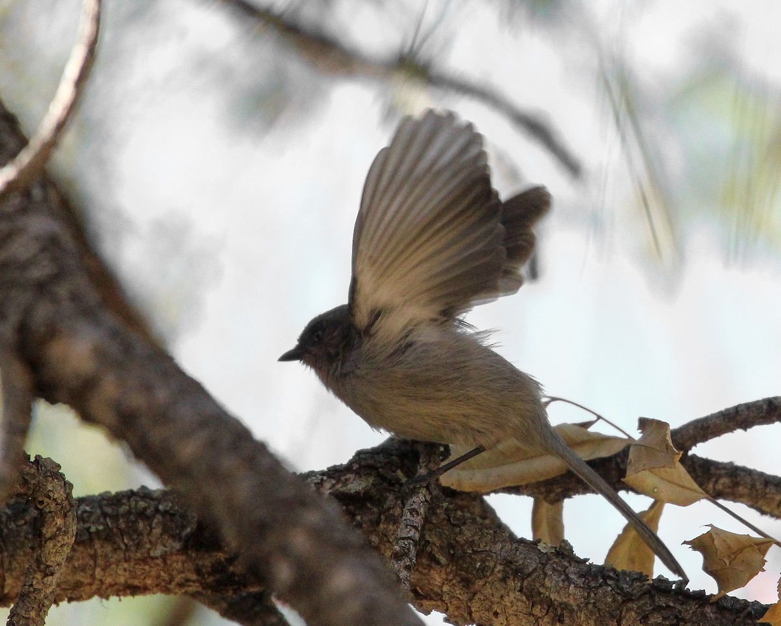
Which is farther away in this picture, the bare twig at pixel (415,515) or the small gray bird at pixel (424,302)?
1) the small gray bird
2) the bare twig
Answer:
1
